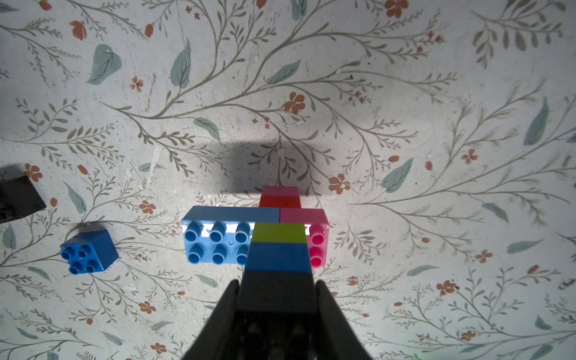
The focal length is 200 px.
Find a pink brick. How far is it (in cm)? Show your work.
Pixel: (271, 190)
Edge pixels: (262, 191), (298, 191)
Span in pixels = 298 − 262 = 36 px
True span ≈ 3.1 cm
Depth = focal length × true span / span in pixels = 200 × 3.1 / 36 = 17.2 cm
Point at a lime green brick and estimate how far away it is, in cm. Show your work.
Pixel: (268, 233)
Edge pixels: (253, 232), (305, 234)
Span in pixels = √((305 − 253)² + (234 − 232)²) = 52 px
True span ≈ 3.0 cm
Depth = focal length × true span / span in pixels = 200 × 3.0 / 52 = 11.5 cm
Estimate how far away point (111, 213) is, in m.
0.194
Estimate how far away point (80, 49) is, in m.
0.152
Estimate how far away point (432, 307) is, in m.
0.222
